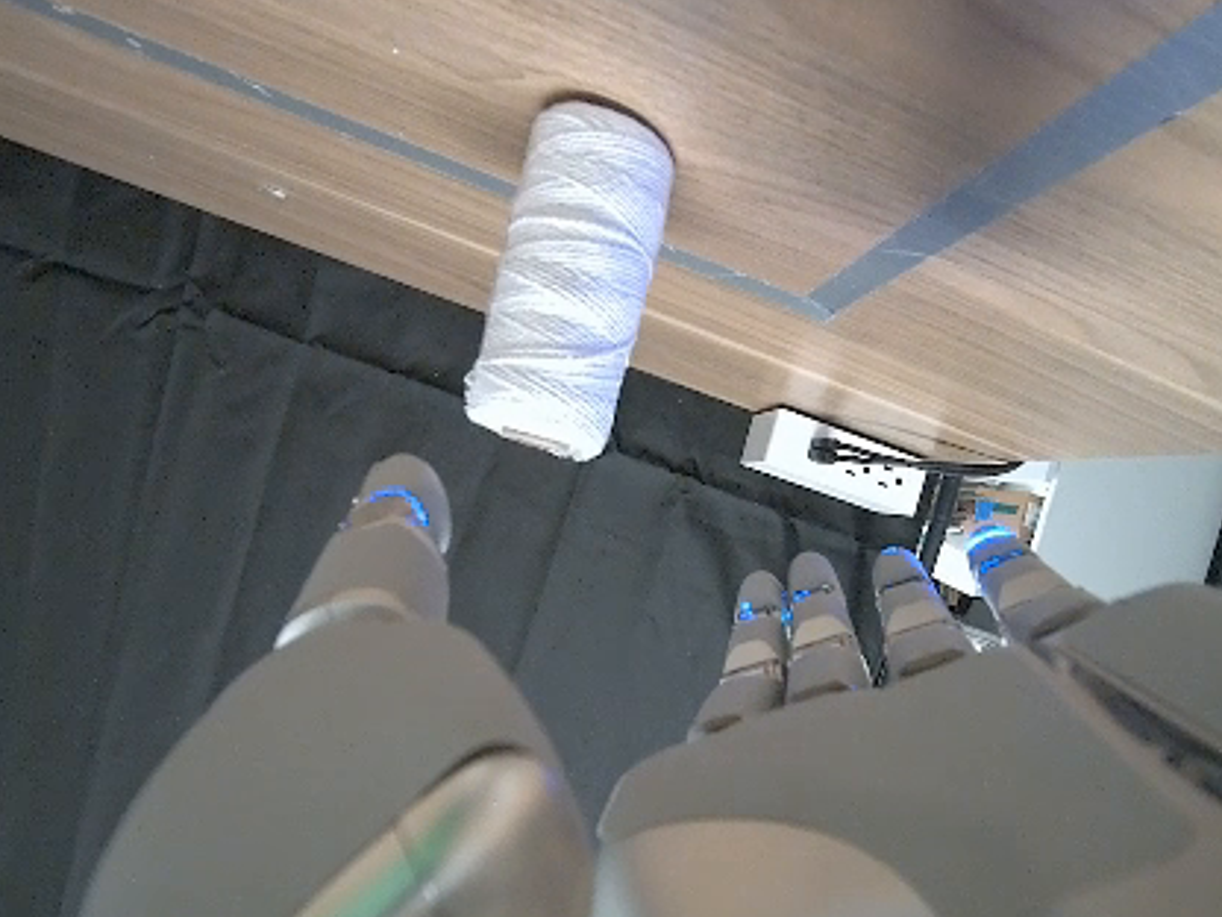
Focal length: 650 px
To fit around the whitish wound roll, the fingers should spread 4.8 cm.
